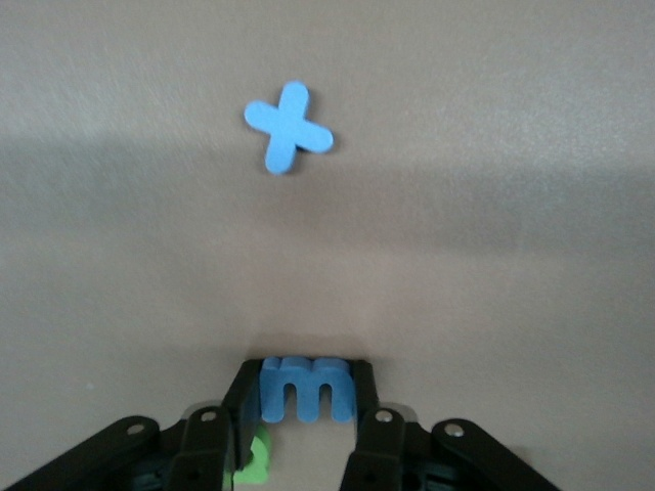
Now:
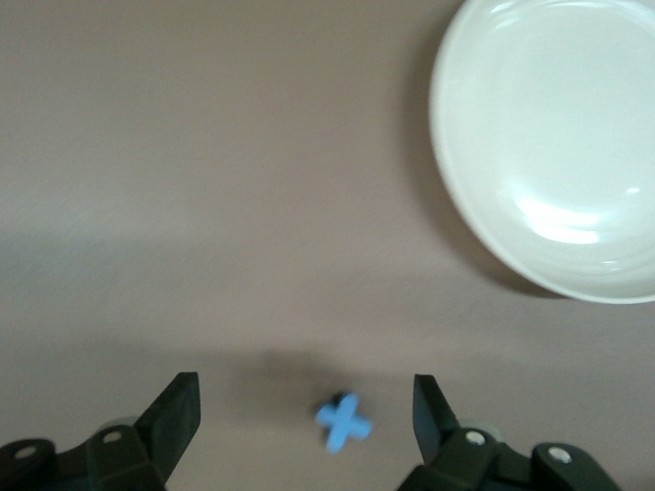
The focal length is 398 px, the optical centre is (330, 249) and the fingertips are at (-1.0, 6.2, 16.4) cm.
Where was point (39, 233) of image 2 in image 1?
out of view
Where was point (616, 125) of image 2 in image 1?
out of view
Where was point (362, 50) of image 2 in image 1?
out of view
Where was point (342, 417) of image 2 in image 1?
[286, 121]
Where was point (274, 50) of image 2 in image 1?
out of view
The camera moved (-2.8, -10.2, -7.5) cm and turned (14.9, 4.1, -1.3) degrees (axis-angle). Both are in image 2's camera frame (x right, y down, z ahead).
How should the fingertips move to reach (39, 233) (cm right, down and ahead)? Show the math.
Match in image 1: out of view, so can't triangulate
Depth by eye ≈ 21.1 cm
Right of the camera ≈ -15.6 cm
Down from the camera ≈ -0.9 cm
Offset = (right, down, depth) - fingertips = (-15.6, -0.9, 21.1) - (-1.0, 6.2, 16.4) = (-14.6, -7.1, 4.7) cm
Between the fingers? no
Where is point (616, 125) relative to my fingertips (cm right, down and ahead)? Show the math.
Match in image 1: out of view, so can't triangulate
Depth by eye ≈ 23.3 cm
Right of the camera ≈ 16.9 cm
Down from the camera ≈ -7.4 cm
Offset = (right, down, depth) - fingertips = (16.9, -7.4, 23.3) - (-1.0, 6.2, 16.4) = (17.9, -13.6, 6.9) cm
Between the fingers? no
